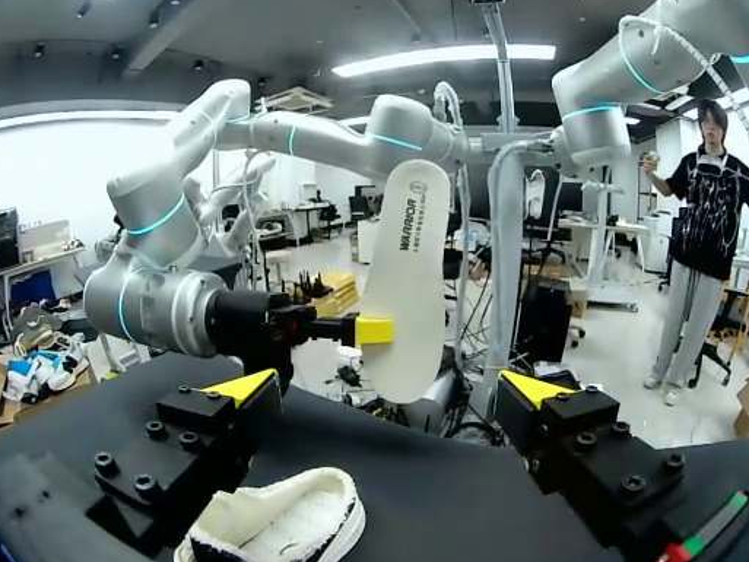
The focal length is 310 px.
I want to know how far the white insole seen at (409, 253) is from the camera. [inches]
Roughly 11.8 inches
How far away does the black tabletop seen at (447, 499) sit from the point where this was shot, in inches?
Roughly 9.8 inches
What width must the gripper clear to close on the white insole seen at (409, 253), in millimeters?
Roughly 74 millimeters
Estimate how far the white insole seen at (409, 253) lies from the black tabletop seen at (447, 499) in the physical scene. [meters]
Roughly 0.264 meters
